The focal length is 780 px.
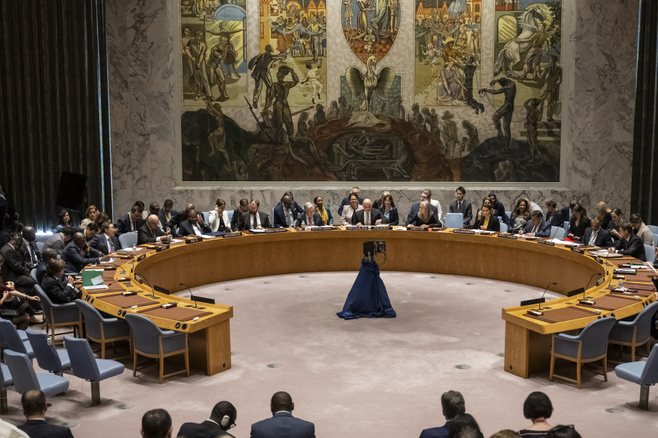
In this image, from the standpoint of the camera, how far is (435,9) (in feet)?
54.9

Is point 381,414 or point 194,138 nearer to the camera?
point 381,414

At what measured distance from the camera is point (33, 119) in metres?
17.8

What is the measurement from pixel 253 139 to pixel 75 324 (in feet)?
26.9

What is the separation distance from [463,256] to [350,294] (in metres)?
3.57

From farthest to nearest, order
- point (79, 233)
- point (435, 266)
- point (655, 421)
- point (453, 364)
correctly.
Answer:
point (435, 266) → point (79, 233) → point (453, 364) → point (655, 421)

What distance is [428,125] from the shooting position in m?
17.0

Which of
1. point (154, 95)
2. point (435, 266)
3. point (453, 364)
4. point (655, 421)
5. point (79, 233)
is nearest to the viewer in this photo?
point (655, 421)

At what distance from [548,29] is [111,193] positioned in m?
10.2

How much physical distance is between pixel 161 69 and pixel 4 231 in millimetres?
5919

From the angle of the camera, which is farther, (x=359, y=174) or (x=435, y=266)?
(x=359, y=174)

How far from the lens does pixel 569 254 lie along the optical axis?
12.1m

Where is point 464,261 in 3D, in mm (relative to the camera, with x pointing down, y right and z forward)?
(759, 2436, 13981)

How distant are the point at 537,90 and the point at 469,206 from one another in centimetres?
347

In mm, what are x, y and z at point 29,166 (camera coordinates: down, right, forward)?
(-1166, -6721, 17873)

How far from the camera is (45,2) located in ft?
57.4

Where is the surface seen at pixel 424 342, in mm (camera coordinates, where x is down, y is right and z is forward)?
(1565, 1208, 9822)

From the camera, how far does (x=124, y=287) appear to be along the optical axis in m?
9.80

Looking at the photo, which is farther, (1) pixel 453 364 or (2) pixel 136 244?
(2) pixel 136 244

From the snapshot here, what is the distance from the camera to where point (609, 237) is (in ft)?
40.8

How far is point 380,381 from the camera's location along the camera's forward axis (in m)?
8.34

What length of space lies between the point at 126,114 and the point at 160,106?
83 centimetres

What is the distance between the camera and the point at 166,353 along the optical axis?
841cm
